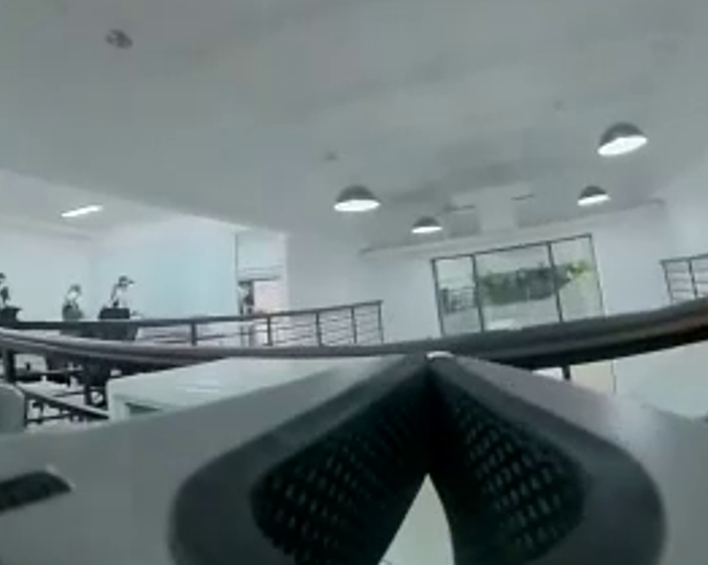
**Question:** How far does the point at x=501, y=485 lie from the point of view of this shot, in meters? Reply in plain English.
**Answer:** Roughly 0.1 m.

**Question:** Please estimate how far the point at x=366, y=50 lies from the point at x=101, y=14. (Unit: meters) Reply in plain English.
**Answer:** Roughly 2.3 m in a straight line.

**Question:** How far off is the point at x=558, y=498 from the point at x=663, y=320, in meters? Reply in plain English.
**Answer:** Just about 0.7 m.

